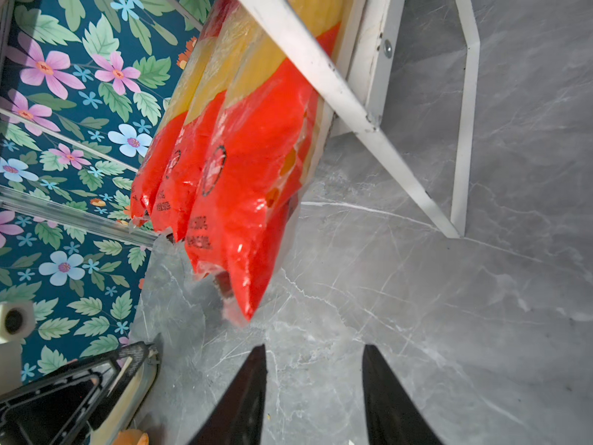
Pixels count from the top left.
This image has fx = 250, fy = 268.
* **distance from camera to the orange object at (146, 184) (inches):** 8
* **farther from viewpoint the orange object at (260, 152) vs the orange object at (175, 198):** orange object at (175, 198)
